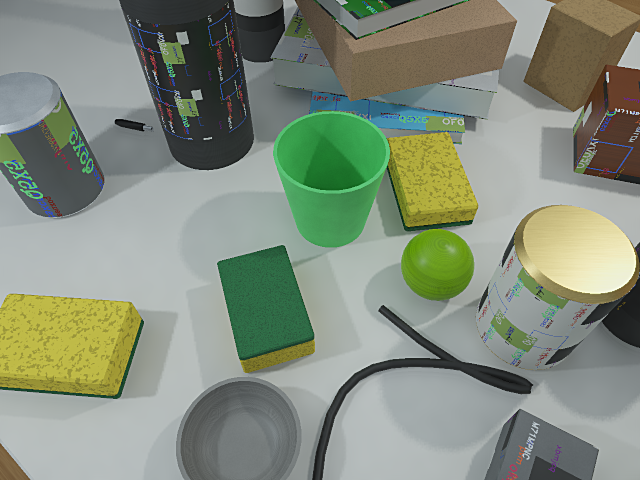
Prompt: For this image, determine the depth of the bowl at 239,433. (Unit: mm)
Response: about 350 millimeters

Prompt: Is pixel 381,77 more remote from the camera than the can at 45,148? (Y/N)
Response: Y

Prompt: Is it more than 300 millimeters from the camera to the sponge at 430,182? (Y/N)
Response: Y

